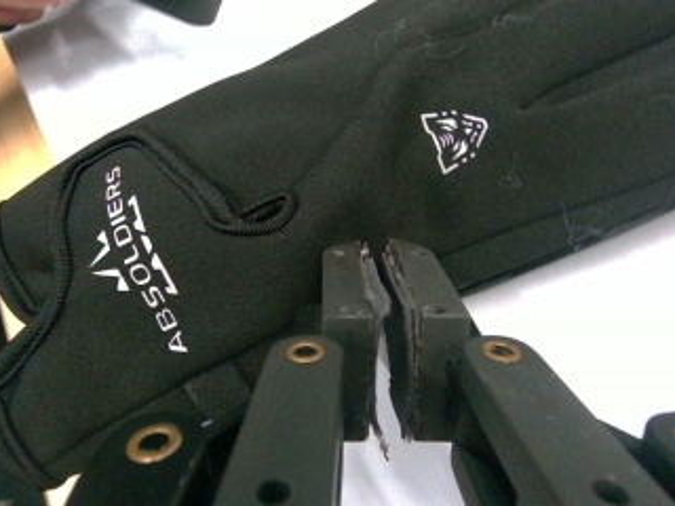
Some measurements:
Quick one: depth of the spot at pixel <418, 382>? A rough figure will do.
About 0.07 meters
What's the range from the camera to the spot at pixel <302, 203>? A rough figure will do.
About 0.12 meters
Guess how far the spot at pixel <600, 91> is from the lens. A rough figure will do.
About 0.12 meters
Is the spot at pixel <503, 247> at a shallower depth than the spot at pixel <131, 142>? Yes or no?
Yes
What is the depth value of the spot at pixel <427, 213>? A rough figure will do.
About 0.12 meters
Could you estimate how far the spot at pixel <513, 245> is from the camera? A rough figure will do.
About 0.11 meters
